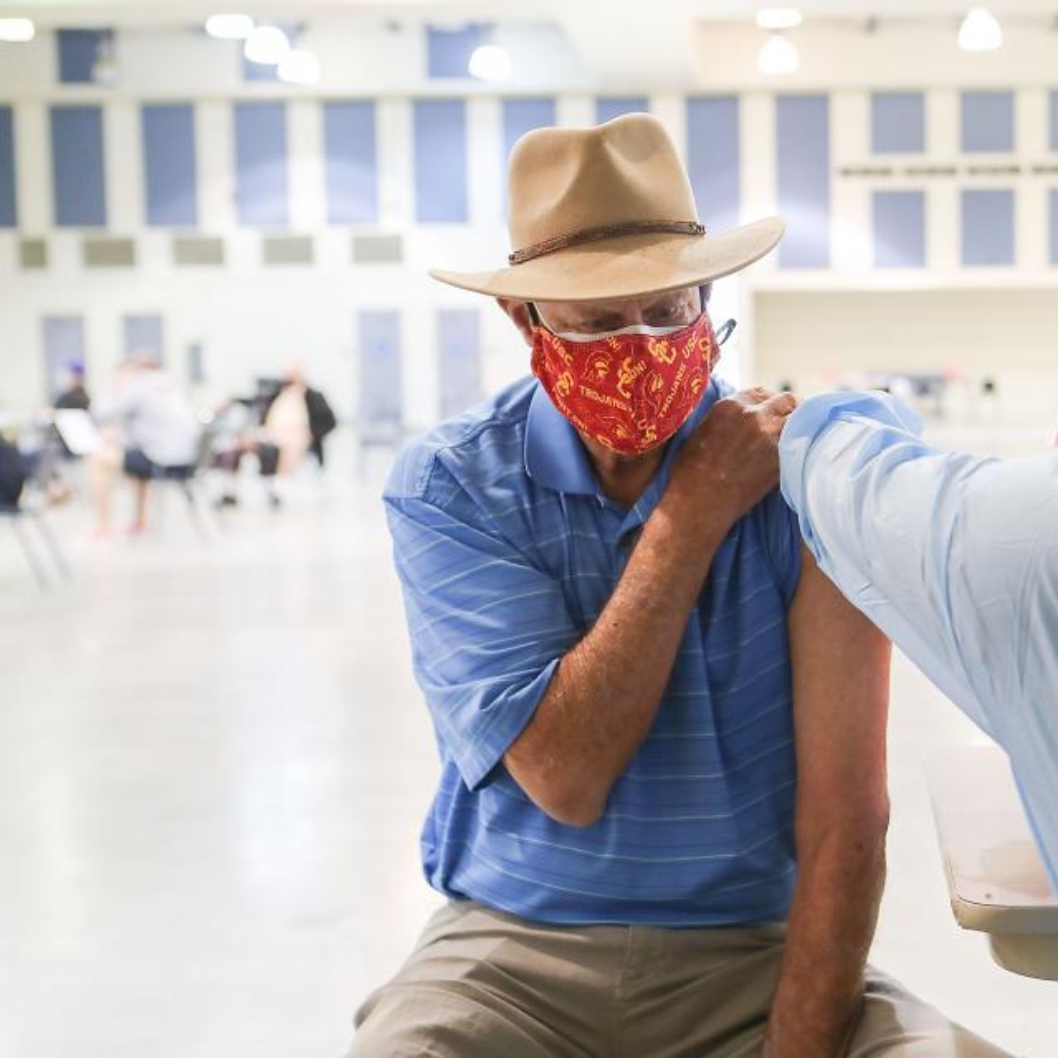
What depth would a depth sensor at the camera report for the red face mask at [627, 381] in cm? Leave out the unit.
221

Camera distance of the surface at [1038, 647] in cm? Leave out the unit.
172

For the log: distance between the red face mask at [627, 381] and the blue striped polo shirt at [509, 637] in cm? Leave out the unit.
27

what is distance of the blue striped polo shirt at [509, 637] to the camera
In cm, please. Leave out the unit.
212

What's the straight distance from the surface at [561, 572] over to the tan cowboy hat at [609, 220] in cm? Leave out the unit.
33

